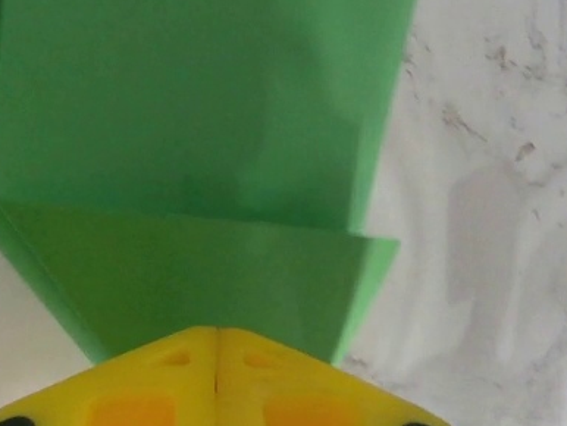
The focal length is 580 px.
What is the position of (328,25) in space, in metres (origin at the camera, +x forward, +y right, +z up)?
(0.115, 0.009, 0.038)

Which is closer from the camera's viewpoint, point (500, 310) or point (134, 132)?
point (134, 132)

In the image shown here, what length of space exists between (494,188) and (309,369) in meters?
0.145

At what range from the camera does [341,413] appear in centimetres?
7.2

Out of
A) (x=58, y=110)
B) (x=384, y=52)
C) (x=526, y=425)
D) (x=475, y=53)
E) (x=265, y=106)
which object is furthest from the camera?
(x=526, y=425)

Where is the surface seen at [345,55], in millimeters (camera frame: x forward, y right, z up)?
(122, 13, 33)

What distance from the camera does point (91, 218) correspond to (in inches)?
3.38

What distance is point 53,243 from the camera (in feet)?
0.275

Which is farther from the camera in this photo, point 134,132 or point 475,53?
point 475,53

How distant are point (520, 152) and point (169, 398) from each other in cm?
17.8

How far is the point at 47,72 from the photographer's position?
0.081m

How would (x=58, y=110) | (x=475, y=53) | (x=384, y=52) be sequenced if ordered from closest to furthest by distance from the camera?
1. (x=58, y=110)
2. (x=384, y=52)
3. (x=475, y=53)

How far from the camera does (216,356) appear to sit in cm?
8.1

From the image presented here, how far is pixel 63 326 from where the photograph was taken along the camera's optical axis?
0.094m

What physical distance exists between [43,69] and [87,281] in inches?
1.33

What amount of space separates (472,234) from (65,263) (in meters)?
0.148

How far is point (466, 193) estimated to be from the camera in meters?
0.190

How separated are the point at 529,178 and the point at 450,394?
0.084 metres

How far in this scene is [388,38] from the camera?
13.2 cm

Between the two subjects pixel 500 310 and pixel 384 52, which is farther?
pixel 500 310

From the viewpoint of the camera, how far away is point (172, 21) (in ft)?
0.304

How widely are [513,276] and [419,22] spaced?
0.123 metres

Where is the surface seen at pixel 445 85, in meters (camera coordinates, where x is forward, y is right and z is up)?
(0.166, 0.045, 0.036)
